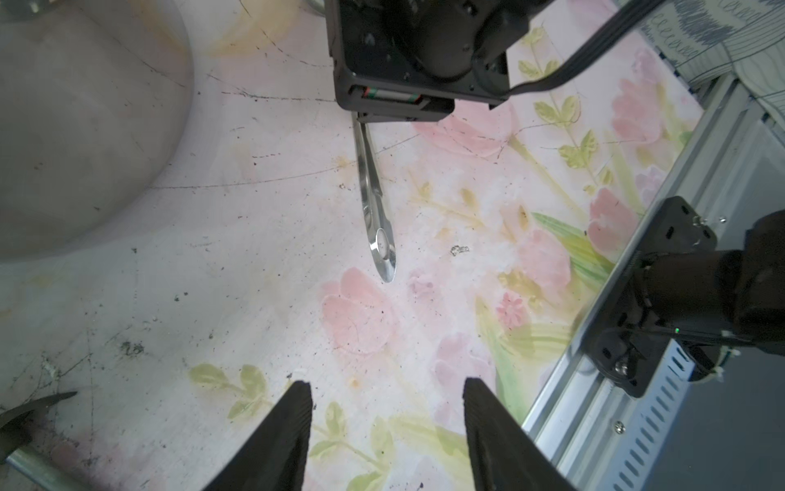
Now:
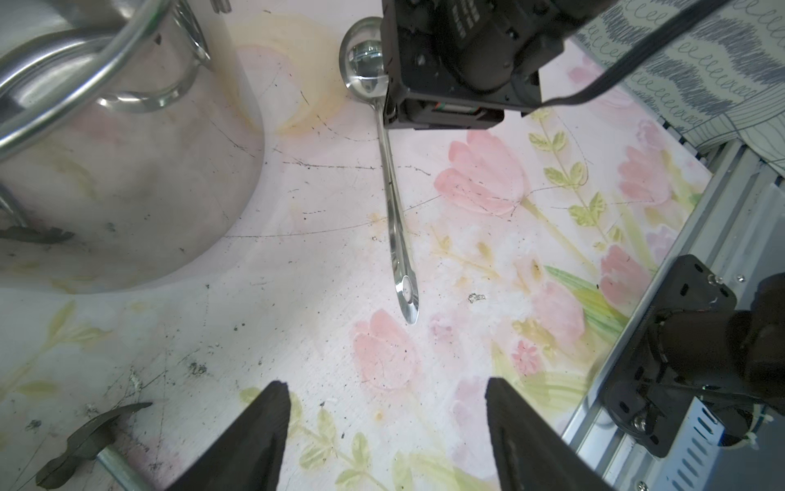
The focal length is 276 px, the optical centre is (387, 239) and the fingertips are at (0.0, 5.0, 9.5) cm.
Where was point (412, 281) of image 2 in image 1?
[388, 235]
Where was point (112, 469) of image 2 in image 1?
[30, 473]
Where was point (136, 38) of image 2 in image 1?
out of view
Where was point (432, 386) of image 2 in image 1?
[413, 346]
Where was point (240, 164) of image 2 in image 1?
[163, 94]
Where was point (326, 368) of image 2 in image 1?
[292, 336]
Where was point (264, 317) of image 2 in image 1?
[212, 284]
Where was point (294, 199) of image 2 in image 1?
[239, 140]
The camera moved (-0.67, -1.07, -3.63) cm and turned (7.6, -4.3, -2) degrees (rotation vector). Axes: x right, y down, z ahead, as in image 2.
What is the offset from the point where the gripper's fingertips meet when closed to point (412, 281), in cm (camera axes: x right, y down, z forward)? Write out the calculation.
In image 1: (388, 235)
Lens distortion: small
Corrected for the turn = (388, 235) rotated by (-7.6, 4.3, 2) degrees = (408, 272)
Shift in y = 272 − 281 = -9 px, too small to triangulate
Depth ≈ 26.8 cm
Right of the camera ≈ 2.5 cm
Down from the camera ≈ 3.8 cm
Offset = (right, down, depth) − fingertips = (2.5, 3.8, 26.8) − (0.0, 5.0, 9.5) = (2.5, -1.2, 17.3) cm
Would the fingertips close on that exact spot? no
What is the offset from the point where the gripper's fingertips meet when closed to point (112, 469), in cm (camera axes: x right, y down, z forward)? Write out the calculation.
In image 1: (30, 473)
Lens distortion: small
Corrected for the turn = (30, 473) rotated by (-7.6, 4.3, 2) degrees = (34, 503)
Shift in x = 34 − 112 = -78 px
Pixels from centre = 34 − 387 = -353 px
Depth = (focal length × move right − pixels from centre × move ahead) / shift = (276 × (-0.67) − (-353) × (-3.63)) / (-78) = (-184.92 − 1281.39) / (-78) = -1466.31 / (-78) = 18.8 cm
Right of the camera ≈ -18.8 cm
Down from the camera ≈ 14.8 cm
Offset = (right, down, depth) − fingertips = (-18.8, 14.8, 18.8) − (0.0, 5.0, 9.5) = (-18.8, 9.8, 9.3) cm
Would the fingertips close on that exact spot? no
